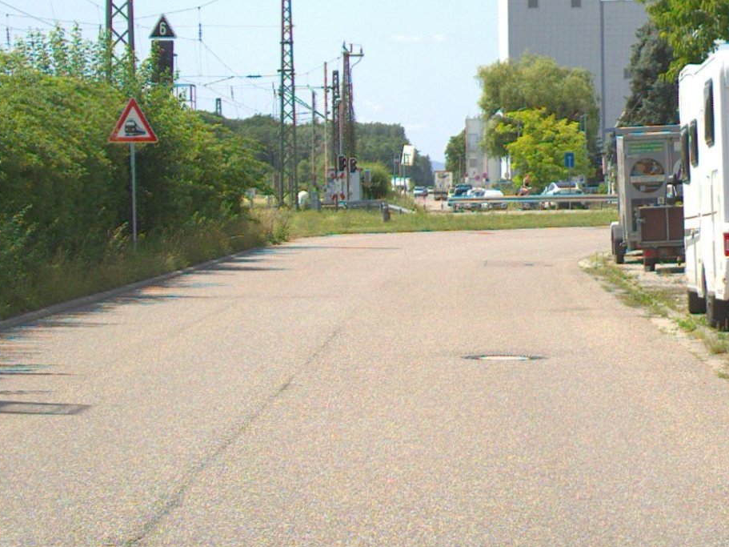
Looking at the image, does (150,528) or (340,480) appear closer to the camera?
(150,528)

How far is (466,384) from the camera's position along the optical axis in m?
20.6

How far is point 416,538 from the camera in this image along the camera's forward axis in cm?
1174

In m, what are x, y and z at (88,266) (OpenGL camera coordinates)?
(-3.53, 0.09, -35.26)

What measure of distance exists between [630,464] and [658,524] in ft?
8.61

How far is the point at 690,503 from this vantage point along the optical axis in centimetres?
1305

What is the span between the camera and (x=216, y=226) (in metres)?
50.3

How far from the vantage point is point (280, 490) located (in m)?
13.7

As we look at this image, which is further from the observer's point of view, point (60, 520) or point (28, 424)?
point (28, 424)

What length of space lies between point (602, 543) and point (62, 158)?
2298 cm

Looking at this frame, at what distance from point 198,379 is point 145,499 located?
8082mm

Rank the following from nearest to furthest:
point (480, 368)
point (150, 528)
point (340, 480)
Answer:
1. point (150, 528)
2. point (340, 480)
3. point (480, 368)

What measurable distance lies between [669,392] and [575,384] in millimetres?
869

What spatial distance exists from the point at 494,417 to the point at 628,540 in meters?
6.18

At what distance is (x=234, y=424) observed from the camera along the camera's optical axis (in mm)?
17483

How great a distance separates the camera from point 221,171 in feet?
176

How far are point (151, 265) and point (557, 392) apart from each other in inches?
788

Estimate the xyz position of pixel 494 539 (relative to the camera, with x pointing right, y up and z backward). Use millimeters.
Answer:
(559, -1135, -11807)

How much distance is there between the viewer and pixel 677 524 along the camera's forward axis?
1228 cm

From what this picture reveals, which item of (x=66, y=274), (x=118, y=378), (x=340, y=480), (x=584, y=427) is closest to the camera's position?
(x=340, y=480)

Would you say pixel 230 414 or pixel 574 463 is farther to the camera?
pixel 230 414

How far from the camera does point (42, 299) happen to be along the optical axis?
30.1 meters

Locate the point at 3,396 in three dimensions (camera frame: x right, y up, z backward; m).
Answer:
(-2.51, -0.85, -19.22)
